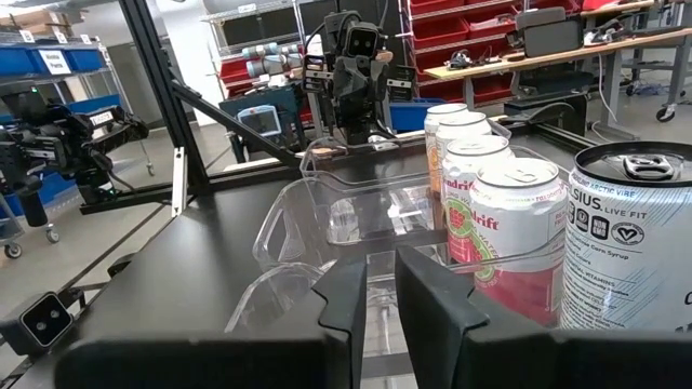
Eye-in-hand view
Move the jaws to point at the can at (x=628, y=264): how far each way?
Move 11.3 cm right and 2.5 cm down.
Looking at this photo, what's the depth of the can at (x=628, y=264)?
Looks like 15.2 cm.
